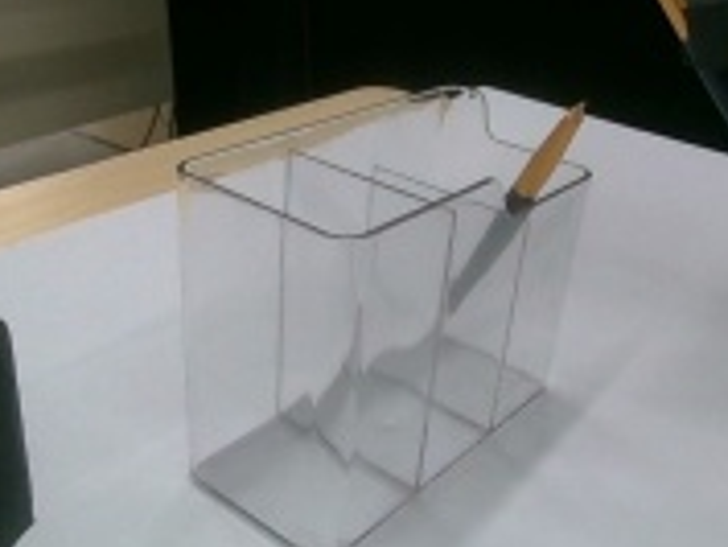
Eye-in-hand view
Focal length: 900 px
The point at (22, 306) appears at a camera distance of 14.1 inches.
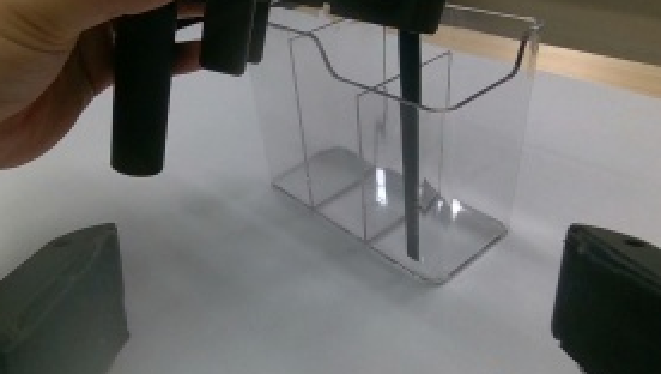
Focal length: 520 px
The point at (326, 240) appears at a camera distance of 10.4 inches.
